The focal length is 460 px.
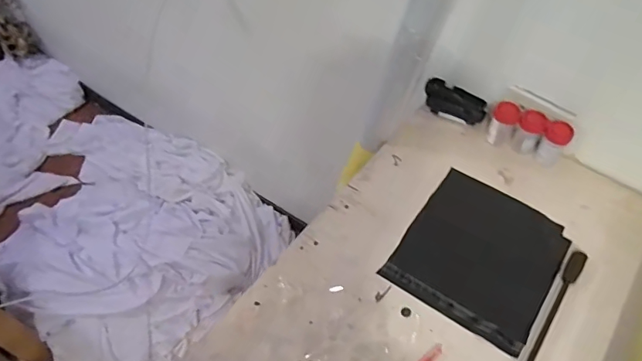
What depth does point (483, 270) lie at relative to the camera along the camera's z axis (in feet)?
2.31

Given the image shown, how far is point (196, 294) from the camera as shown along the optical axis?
1.44m

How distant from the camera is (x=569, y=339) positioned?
556mm

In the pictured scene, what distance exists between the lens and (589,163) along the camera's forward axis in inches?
28.54

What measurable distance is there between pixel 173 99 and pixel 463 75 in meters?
1.29

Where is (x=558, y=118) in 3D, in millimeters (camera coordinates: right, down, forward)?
(389, -100, 727)

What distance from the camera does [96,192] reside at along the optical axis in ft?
5.43

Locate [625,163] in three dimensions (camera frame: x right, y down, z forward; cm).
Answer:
(48.4, -2.7, 69.2)

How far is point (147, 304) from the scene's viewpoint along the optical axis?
4.546ft

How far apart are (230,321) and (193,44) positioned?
1.40m

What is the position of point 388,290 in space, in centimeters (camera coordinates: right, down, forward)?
(9.5, 15.1, 61.7)

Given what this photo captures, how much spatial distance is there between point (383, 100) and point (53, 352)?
1.21m

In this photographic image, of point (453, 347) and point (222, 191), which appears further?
point (222, 191)

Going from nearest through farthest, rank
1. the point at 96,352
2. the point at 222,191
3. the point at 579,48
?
the point at 579,48 < the point at 96,352 < the point at 222,191

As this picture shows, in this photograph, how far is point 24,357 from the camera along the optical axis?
4.252 feet

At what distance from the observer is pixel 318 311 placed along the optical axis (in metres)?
0.60

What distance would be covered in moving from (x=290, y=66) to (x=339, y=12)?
0.829ft

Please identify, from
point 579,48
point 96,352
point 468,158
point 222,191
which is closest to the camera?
point 579,48

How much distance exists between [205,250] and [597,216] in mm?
1150

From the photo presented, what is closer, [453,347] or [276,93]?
[453,347]

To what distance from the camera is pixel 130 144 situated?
1.87m

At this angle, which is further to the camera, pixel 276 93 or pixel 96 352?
pixel 276 93

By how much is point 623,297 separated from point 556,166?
0.788ft
